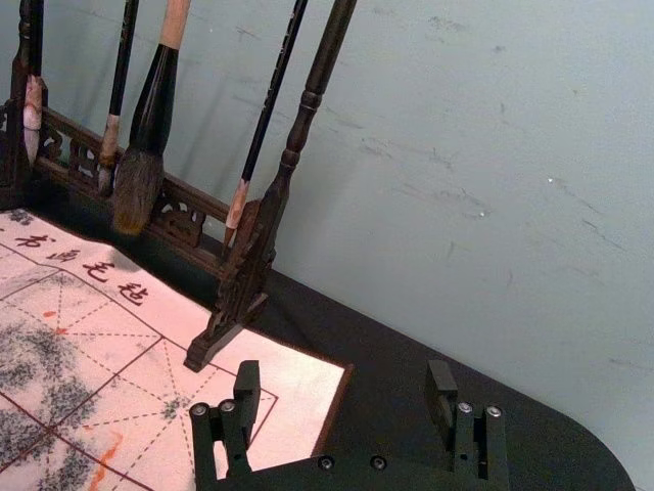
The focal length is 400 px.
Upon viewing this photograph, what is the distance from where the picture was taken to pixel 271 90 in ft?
0.823

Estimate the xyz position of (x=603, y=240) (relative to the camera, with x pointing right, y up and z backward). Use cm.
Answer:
(24.7, 0.4, -35.3)

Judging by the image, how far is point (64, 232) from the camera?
374 mm

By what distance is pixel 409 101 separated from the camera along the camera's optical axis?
36.0 cm

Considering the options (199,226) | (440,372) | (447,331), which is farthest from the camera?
(447,331)

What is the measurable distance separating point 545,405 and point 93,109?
0.591m

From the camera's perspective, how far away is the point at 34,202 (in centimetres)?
39.0

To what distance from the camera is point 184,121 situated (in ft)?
1.409

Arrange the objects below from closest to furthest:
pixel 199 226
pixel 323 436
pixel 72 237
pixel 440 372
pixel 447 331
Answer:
pixel 440 372
pixel 323 436
pixel 199 226
pixel 72 237
pixel 447 331

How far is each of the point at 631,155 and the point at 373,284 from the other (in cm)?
25.0

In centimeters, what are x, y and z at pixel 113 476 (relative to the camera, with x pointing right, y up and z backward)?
(-11.3, -12.4, -21.5)

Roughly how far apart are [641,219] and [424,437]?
0.259 meters

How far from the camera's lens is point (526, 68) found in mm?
327

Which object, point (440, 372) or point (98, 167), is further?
point (98, 167)

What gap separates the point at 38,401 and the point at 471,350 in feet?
1.217

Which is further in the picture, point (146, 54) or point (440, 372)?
point (146, 54)

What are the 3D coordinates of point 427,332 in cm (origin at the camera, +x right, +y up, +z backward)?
(10.9, -9.2, -42.5)

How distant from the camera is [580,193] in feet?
1.135

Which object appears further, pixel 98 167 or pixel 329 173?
pixel 329 173

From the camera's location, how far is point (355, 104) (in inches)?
14.70

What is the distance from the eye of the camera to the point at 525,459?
33.4cm

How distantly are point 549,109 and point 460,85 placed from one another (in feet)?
0.248

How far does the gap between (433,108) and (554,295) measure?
20.9 centimetres
